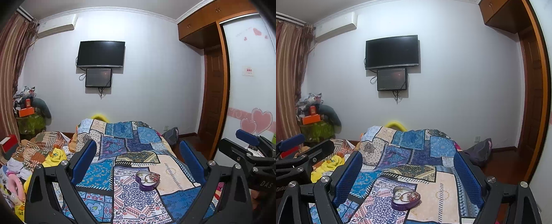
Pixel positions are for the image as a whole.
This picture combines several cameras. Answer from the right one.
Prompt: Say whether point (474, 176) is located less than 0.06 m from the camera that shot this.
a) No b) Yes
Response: a

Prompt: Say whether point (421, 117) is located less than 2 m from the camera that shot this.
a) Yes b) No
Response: a

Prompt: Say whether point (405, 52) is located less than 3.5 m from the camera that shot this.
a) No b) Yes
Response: b

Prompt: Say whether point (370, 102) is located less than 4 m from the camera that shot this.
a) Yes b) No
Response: a

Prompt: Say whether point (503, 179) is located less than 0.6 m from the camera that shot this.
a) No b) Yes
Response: a

